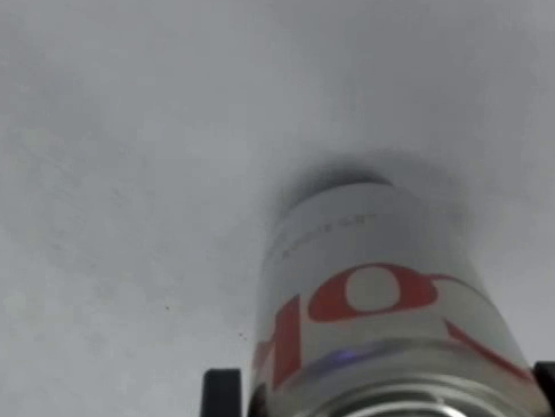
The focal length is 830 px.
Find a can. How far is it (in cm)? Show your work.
Position in the image: (397, 410)
Edges: (254, 394), (538, 388)
Apparent size = sqrt((538 - 254)^2 + (394 - 388)^2) = 284 px
Physical size ≈ 4.9 cm
Distance = focal length * physical size / apparent size = 830 * 4.9 / 284 = 14.3 cm
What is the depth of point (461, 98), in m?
0.222
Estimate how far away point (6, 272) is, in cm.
25.5
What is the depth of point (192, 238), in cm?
24.5
